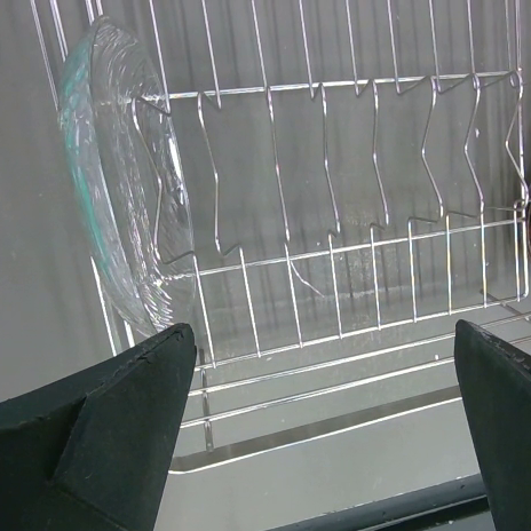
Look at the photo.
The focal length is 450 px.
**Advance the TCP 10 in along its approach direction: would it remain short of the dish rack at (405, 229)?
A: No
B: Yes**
A

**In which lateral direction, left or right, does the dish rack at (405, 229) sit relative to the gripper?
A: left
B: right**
B

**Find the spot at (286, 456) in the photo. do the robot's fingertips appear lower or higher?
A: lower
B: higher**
B

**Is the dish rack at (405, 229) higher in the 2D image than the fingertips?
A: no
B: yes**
B

